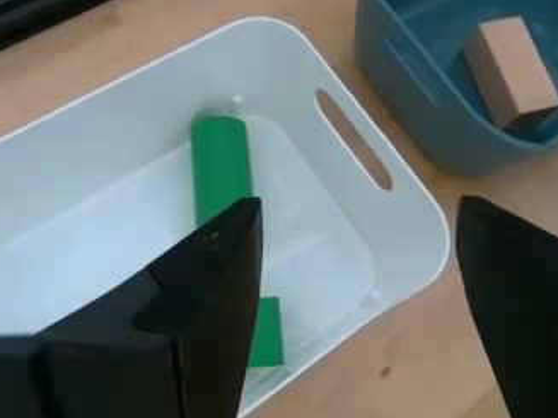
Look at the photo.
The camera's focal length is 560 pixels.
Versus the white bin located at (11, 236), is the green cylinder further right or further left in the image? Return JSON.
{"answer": "right"}
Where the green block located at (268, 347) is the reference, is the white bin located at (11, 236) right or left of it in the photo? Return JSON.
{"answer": "left"}
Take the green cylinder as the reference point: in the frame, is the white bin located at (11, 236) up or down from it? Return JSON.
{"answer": "down"}
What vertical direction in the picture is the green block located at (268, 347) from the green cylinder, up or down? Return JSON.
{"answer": "down"}
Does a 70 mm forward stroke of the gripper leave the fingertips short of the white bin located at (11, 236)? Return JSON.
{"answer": true}
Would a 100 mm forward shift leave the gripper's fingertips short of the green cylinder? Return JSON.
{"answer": true}
